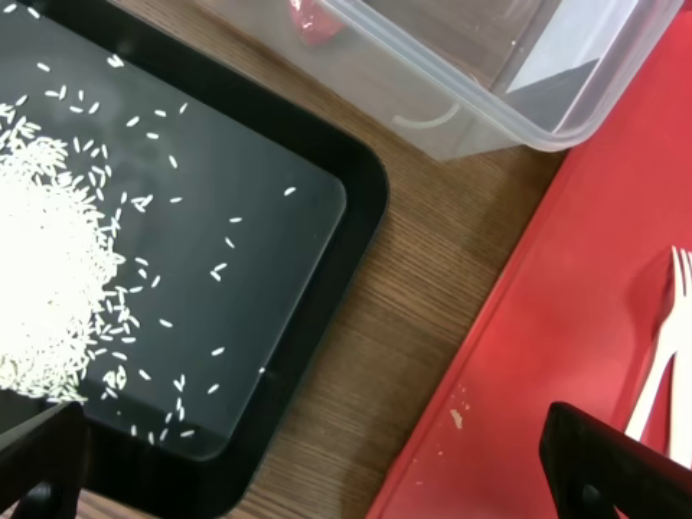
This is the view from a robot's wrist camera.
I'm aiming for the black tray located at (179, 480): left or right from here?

My answer: left.

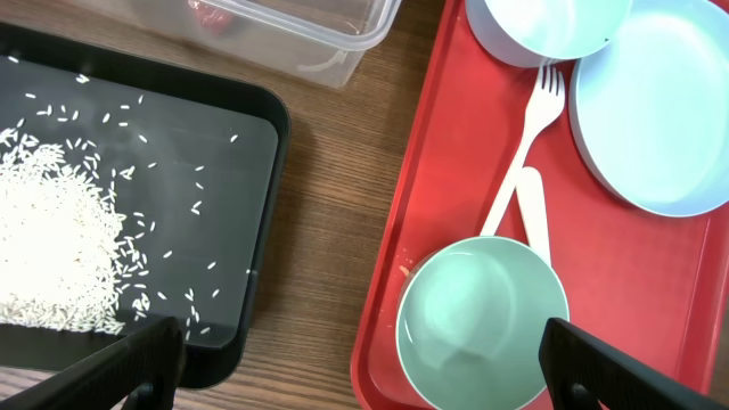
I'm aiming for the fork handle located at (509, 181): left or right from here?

My answer: right.

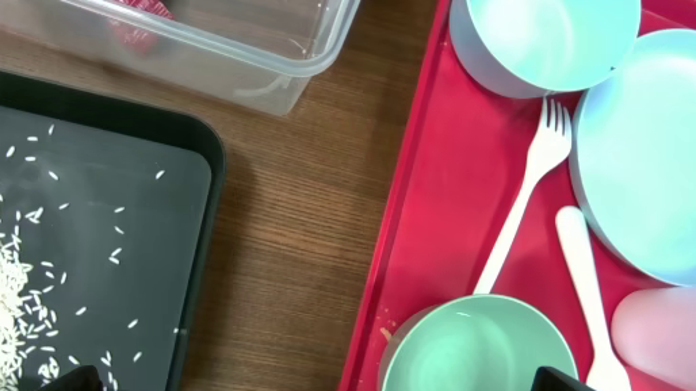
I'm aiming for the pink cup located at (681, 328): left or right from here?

My answer: right.

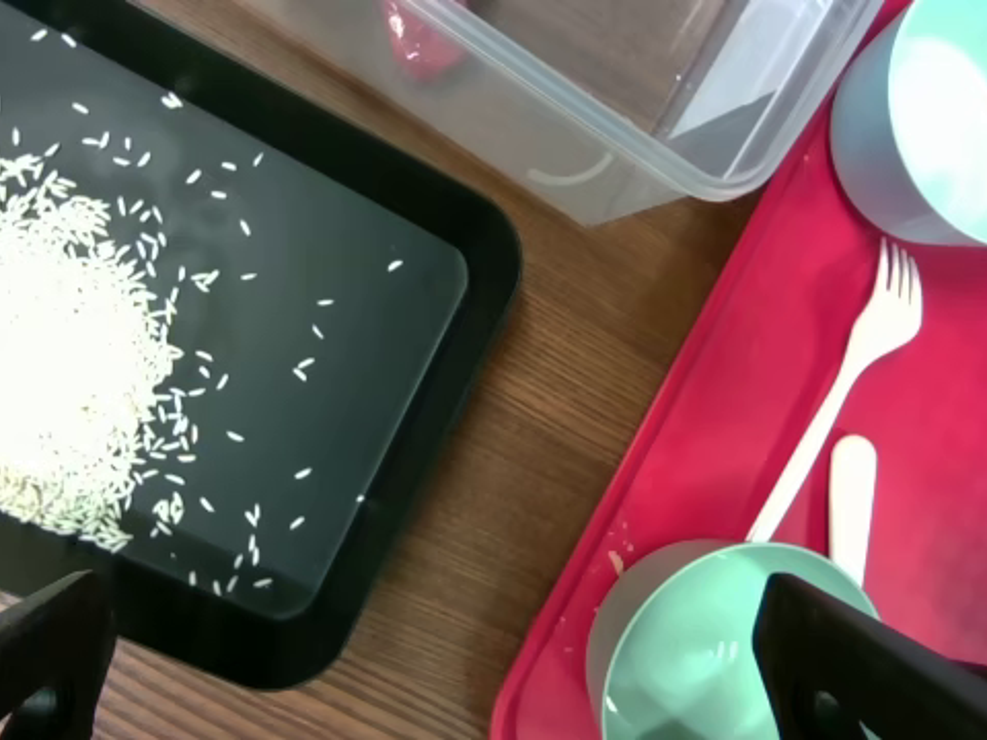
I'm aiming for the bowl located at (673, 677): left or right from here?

My answer: right.

